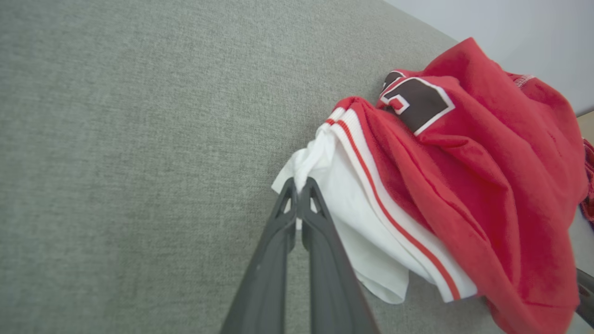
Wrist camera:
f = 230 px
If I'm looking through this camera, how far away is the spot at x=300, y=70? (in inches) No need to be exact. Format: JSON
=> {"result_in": 6}
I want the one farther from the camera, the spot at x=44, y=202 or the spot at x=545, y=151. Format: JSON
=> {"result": "spot at x=545, y=151"}
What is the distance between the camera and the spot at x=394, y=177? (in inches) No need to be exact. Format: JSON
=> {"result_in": 4}
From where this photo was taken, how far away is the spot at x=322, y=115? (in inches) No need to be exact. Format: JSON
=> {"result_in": 6}
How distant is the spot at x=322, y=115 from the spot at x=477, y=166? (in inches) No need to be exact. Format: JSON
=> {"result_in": 3}
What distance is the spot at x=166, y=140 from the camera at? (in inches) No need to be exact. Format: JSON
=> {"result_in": 4}
